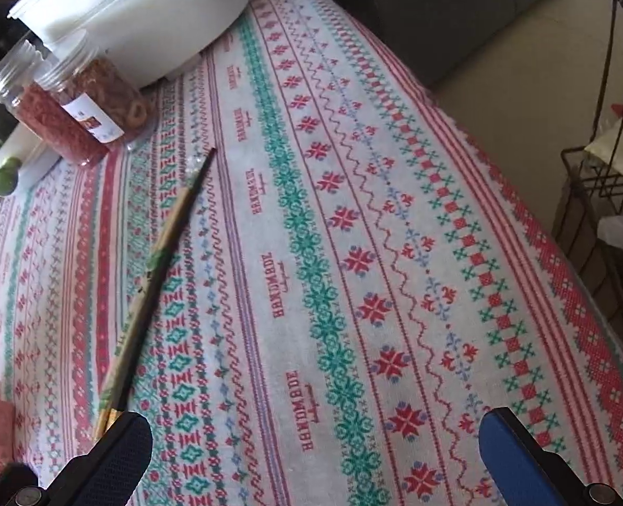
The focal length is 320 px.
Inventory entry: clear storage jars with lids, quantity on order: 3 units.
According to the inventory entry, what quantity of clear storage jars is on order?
The quantity on order is 3 units.
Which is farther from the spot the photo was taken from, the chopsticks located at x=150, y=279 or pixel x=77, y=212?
Of the chopsticks located at x=150, y=279 and pixel x=77, y=212, the one sitting further away is pixel x=77, y=212.
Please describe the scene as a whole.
A table is covered with a white cloth decorated in red, green and blue bands, on which slender sticks rest. Two clear jars and a white container stand at the upper left, while a dark wire rack is partly visible at the right. Two dark gripper fingers extend into view from the bottom.
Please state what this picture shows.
The picture shows a pair of slender sticks lying on a patterned tablecloth, with jars and a white container nearby and two gripper fingers at the lower edge.
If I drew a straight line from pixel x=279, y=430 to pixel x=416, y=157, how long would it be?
The distance of pixel x=279, y=430 from pixel x=416, y=157 is about 170 mm.
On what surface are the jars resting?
A table with a patterned cloth
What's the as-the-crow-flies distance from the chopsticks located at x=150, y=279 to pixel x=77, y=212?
The vector from the chopsticks located at x=150, y=279 to pixel x=77, y=212 has a length of 151 mm.
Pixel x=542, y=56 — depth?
Pixel x=542, y=56 is at a depth of 627 mm.
